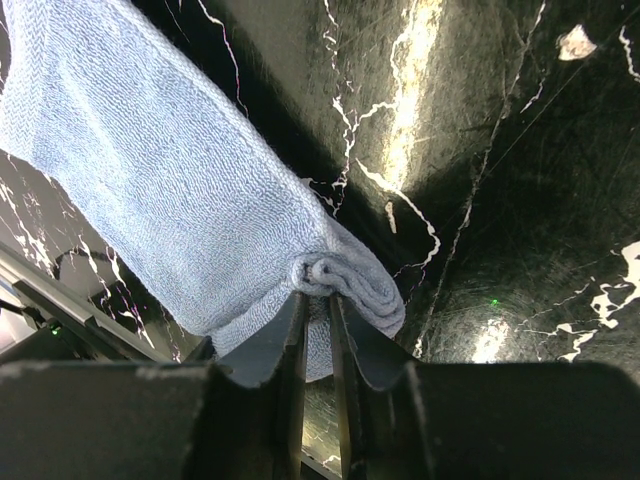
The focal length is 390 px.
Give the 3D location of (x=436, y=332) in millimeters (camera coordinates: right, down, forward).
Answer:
(41, 32, 143)

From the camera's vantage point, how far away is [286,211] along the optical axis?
0.447ft

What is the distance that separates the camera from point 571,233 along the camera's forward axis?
0.330 feet

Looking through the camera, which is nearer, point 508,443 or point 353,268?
point 508,443

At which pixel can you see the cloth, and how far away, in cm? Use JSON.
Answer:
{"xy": [170, 170], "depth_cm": 15.6}

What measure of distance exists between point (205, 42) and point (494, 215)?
0.360ft

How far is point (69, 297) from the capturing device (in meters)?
0.374

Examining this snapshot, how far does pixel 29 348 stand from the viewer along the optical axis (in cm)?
37.1

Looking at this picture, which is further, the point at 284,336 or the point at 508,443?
the point at 284,336

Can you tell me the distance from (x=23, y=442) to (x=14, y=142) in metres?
0.208

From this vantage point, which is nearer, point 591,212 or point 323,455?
point 591,212

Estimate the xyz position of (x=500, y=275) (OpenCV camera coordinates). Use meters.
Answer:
(0.053, 0.009, 0.117)

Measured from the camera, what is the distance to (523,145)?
9.6 cm

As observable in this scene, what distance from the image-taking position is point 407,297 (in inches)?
5.58

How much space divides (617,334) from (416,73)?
3.55 inches

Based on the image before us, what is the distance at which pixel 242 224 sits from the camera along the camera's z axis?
150 mm

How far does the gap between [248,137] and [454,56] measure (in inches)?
2.69

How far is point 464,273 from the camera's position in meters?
0.124
